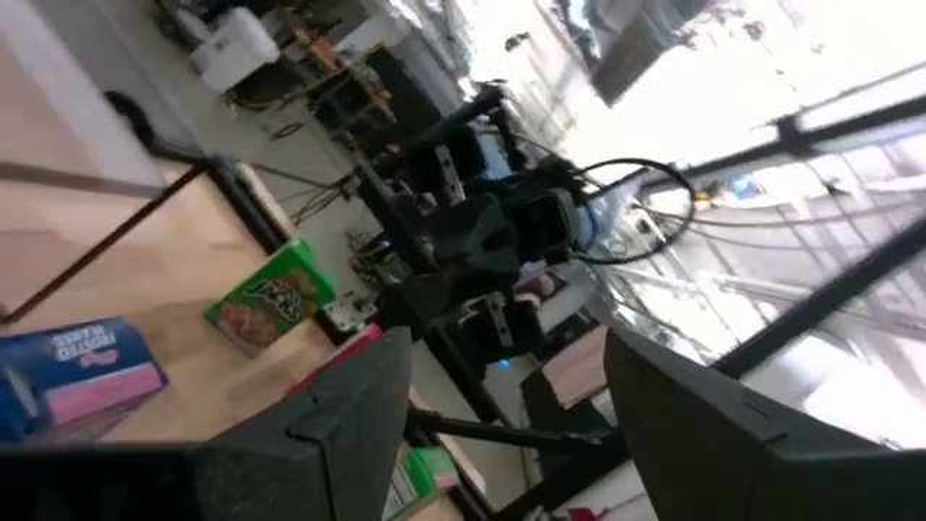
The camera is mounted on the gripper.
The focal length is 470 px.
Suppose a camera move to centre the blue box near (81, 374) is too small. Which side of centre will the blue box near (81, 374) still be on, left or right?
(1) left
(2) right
1
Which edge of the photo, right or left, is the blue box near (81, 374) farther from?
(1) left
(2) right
2
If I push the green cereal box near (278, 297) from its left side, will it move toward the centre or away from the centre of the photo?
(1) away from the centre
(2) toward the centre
2
